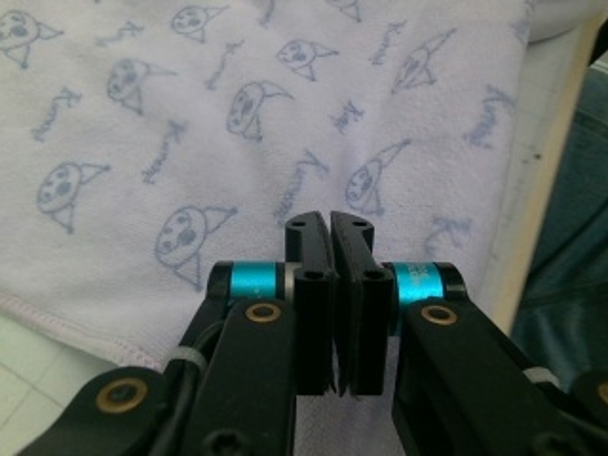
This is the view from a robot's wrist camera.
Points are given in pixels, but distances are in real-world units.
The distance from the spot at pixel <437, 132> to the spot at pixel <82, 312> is fourteen centimetres.
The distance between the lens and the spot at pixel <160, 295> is thirteen centimetres.
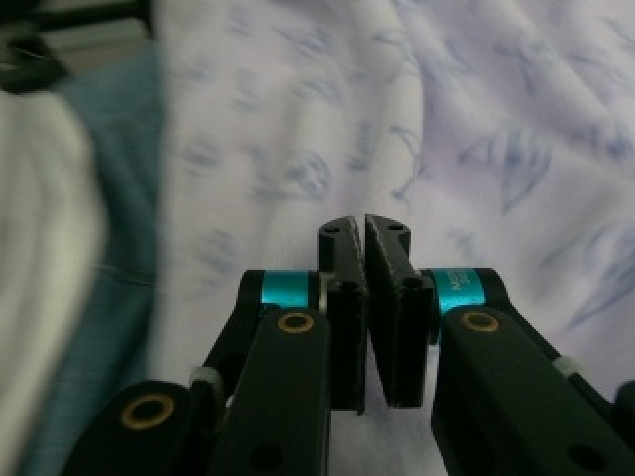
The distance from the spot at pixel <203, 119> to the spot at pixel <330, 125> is six centimetres.
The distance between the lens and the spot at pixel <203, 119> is nineteen centimetres.
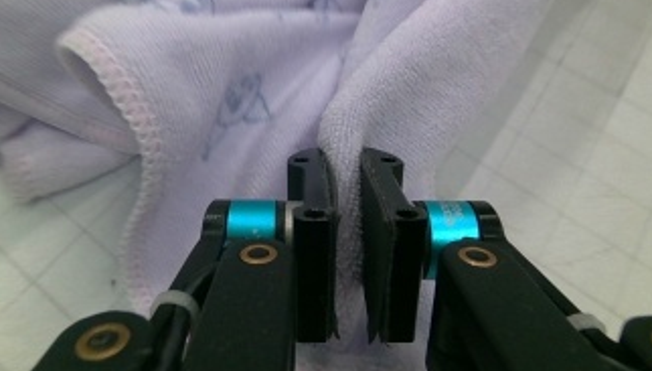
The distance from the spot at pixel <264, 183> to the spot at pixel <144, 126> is four centimetres.
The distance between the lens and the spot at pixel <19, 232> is thirteen centimetres.
